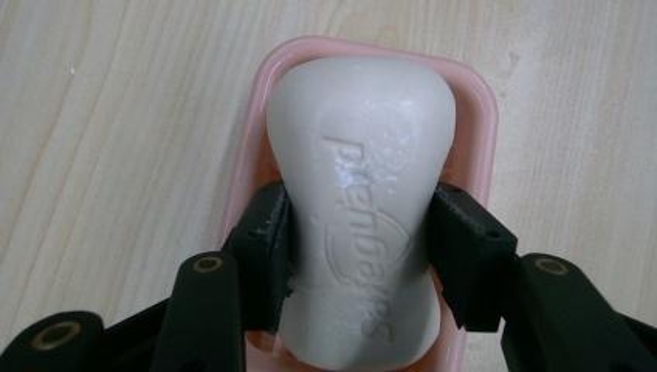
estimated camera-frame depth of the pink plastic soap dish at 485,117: 11.1 cm
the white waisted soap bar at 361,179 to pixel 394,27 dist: 10.2 cm
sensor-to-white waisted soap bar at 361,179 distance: 7.9 cm
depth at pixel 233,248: 7.0 cm
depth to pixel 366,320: 8.1 cm
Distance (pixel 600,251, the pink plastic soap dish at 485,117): 8.5 cm
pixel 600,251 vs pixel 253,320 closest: pixel 253,320
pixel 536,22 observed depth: 14.9 cm
